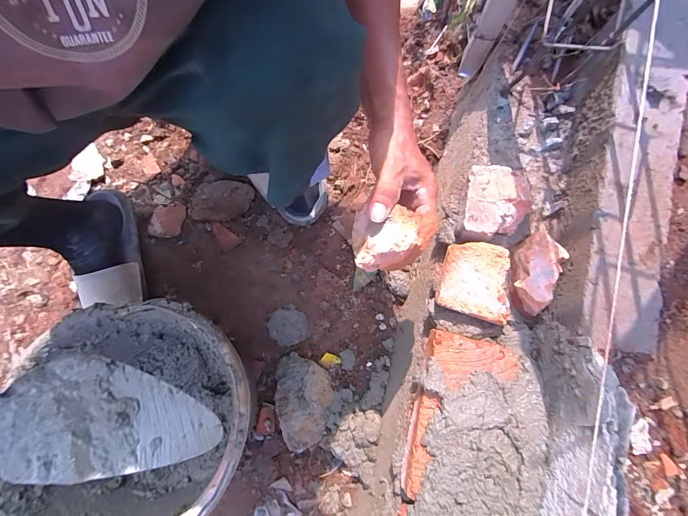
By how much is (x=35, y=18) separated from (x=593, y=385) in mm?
441

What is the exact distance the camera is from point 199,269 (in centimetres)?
59.5

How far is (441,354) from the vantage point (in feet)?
1.173

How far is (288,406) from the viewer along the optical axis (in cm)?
50.8

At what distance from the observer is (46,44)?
178 mm

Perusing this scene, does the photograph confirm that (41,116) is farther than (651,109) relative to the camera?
No

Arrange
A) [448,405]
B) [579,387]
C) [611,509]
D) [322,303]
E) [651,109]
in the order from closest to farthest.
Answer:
[611,509]
[579,387]
[448,405]
[651,109]
[322,303]

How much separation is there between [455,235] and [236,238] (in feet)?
1.208

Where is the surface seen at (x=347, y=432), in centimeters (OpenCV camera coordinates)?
(0.6, 25.2, 48.7)

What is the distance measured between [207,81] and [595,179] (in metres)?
0.407

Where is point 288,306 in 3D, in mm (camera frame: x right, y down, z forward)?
(-94, 82, 575)

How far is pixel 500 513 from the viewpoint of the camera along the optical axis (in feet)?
1.034

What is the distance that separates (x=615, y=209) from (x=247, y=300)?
52.0cm

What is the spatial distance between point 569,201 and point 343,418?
0.422 meters

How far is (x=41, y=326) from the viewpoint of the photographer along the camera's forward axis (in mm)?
599

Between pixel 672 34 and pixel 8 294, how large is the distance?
3.470 ft

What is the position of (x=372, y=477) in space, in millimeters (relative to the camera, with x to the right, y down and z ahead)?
(38, 293, 451)

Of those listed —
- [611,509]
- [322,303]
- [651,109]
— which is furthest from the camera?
[322,303]

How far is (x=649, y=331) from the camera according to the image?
0.343 m

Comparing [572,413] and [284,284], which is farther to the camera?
[284,284]

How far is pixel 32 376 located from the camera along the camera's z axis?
268 mm

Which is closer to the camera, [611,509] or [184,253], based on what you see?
[611,509]

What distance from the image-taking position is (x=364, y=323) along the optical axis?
0.553 metres
